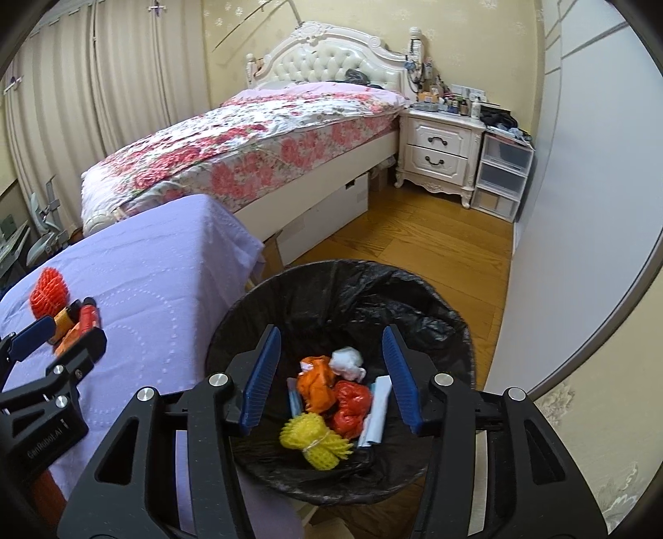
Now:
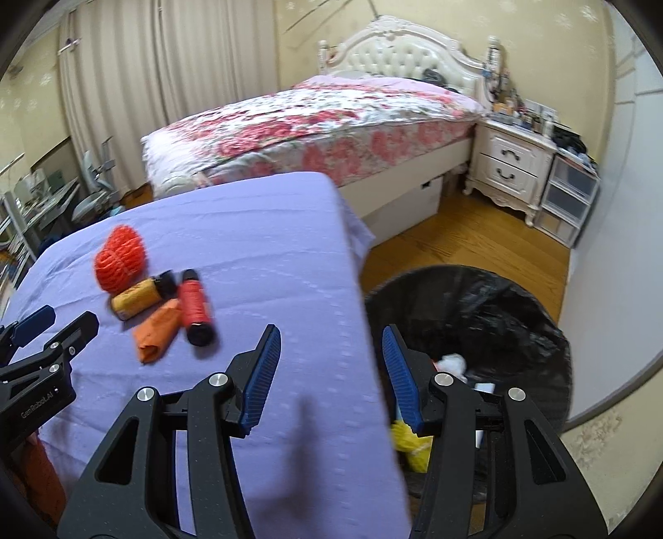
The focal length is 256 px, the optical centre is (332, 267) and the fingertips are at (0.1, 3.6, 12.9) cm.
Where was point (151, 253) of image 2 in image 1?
[71, 289]
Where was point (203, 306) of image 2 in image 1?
[92, 324]
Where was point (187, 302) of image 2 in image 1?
[82, 322]
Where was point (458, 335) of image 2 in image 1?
[346, 329]
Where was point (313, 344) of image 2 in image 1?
[153, 345]
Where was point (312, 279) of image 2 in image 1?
[163, 293]
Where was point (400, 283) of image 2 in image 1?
[271, 285]
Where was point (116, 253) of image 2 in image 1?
[43, 291]
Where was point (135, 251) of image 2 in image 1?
[56, 288]
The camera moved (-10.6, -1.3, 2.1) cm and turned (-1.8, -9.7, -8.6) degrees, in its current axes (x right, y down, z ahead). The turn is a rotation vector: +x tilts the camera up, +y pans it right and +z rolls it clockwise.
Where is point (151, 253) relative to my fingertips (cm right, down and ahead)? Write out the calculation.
In image 1: (71, 289)
Lens distortion: too large to triangulate
Depth ≈ 25.0 cm
Right of the camera ≈ -21.6 cm
Down from the camera ≈ -1.7 cm
From the fingertips = (right, down, depth) − fingertips = (-21.6, -1.7, 25.0) − (0.1, 3.6, 12.9) = (-21.7, -5.3, 12.1) cm
Is that point where the fingertips would close? no
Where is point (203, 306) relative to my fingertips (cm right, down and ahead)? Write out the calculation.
In image 1: (92, 324)
Lens distortion: too large to triangulate
Depth ≈ 17.0 cm
Right of the camera ≈ -9.5 cm
Down from the camera ≈ 2.8 cm
From the fingertips = (right, down, depth) − fingertips = (-9.5, 2.8, 17.0) − (0.1, 3.6, 12.9) = (-9.6, -0.8, 4.1) cm
Is that point where the fingertips would close? no
